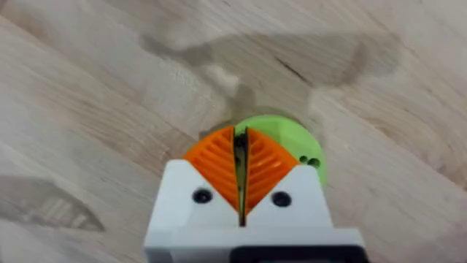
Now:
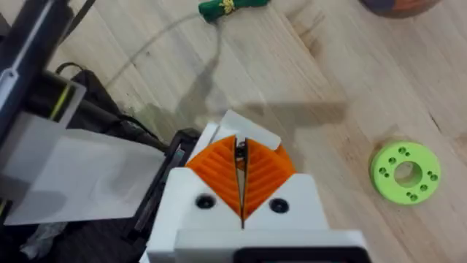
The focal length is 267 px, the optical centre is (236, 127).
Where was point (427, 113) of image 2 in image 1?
[274, 60]
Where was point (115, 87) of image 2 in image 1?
out of view
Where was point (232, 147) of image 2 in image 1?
on the gripper
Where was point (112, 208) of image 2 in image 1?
out of view
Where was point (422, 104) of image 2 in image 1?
[259, 49]
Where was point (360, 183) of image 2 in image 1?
hidden
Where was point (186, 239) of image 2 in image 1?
on the gripper
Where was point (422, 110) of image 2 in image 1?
[264, 59]
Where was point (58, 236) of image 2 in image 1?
out of view
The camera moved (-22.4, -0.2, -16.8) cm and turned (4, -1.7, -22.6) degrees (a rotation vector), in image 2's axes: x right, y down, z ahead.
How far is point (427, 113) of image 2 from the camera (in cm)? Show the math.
In image 1: (274, 60)
Lens distortion: small
Corrected for the turn = (274, 60) rotated by (-4, 1.7, 22.6) degrees = (301, 100)
Disparity in x = 301 - 427 = -126 px
Pixels from centre = 301 - 236 = 65 px
Depth = (focal length * move right - pixels from centre * move ahead) / disparity = (267 * (-22.4) - 65 * (-16.8)) / (-126) = (-5980.8 - (-1092)) / (-126) = -4888.8 / (-126) = 38.8 cm
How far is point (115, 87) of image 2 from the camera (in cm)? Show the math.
In image 1: out of view, so can't triangulate
Estimated depth: about 41.8 cm
